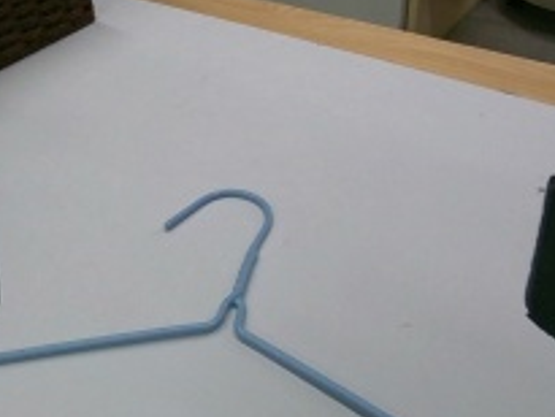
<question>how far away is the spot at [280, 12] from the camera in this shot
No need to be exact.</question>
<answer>59 centimeters</answer>
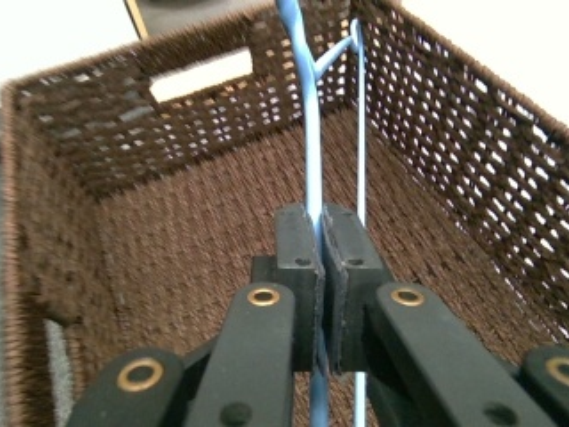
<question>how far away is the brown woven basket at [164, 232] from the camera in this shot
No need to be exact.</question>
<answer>30 centimeters</answer>
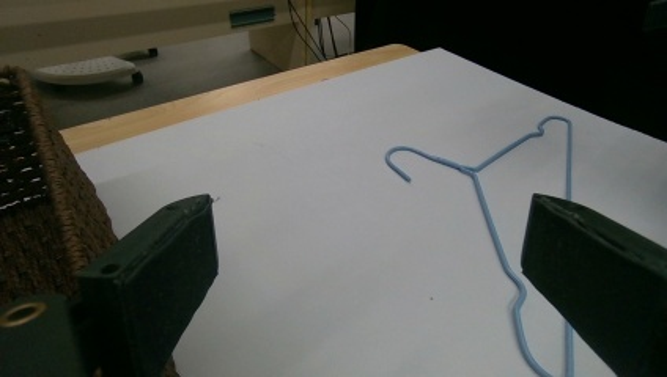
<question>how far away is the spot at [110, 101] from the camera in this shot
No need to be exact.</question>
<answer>151 centimeters</answer>
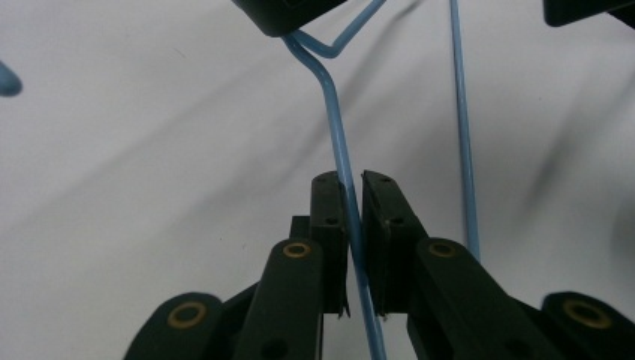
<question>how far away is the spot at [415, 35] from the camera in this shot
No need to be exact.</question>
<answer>20 centimeters</answer>
